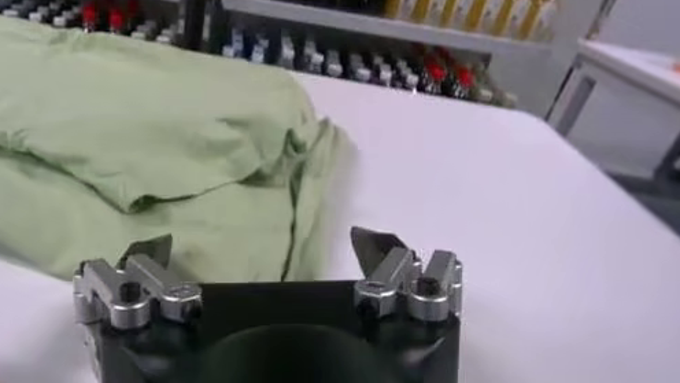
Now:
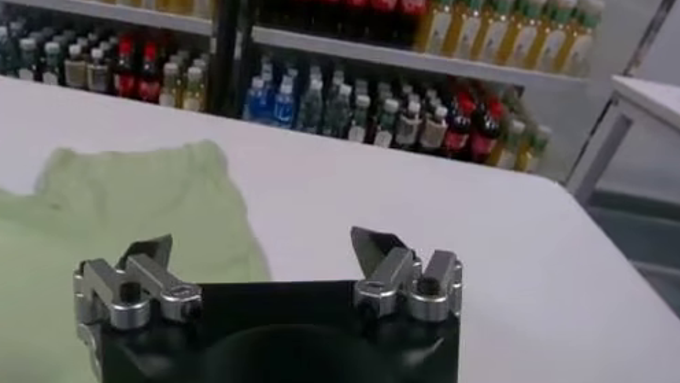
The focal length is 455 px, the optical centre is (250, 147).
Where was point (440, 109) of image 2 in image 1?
[411, 77]
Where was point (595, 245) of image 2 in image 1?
[575, 169]
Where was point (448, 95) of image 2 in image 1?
[418, 65]
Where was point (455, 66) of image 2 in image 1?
[425, 33]
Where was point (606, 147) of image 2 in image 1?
[570, 110]
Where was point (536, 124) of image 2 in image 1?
[503, 92]
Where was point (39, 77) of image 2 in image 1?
out of view
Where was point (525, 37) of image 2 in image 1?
[493, 4]
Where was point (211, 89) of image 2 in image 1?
hidden
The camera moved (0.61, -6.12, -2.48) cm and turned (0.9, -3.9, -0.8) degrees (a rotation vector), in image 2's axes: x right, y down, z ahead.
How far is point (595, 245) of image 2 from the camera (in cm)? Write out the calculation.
In image 1: (575, 169)
Lens distortion: small
Corrected for the turn = (575, 169) rotated by (-0.9, 3.9, 0.8) degrees = (624, 183)
Disparity in y = 183 - 245 = -62 px
Pixels from centre = 183 - 147 = 36 px
Depth = (focal length · move down - pixels from centre · move ahead) / disparity = (455 · (-6.12) - 36 · (-2.48)) / (-62) = (-2784.6 - (-89.28)) / (-62) = -2695.32 / (-62) = 43.5 cm
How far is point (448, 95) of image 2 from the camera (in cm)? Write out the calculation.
In image 1: (418, 65)
Lens distortion: small
Corrected for the turn = (418, 65) rotated by (-0.9, 3.9, 0.8) degrees = (455, 73)
Disparity in y = 73 - 95 = -22 px
Pixels from centre = 73 - 147 = -74 px
Depth = (focal length · move down - pixels from centre · move ahead) / disparity = (455 · (-6.12) - (-74) · (-2.48)) / (-22) = (-2784.6 - 183.52) / (-22) = -2968.12 / (-22) = 134.9 cm
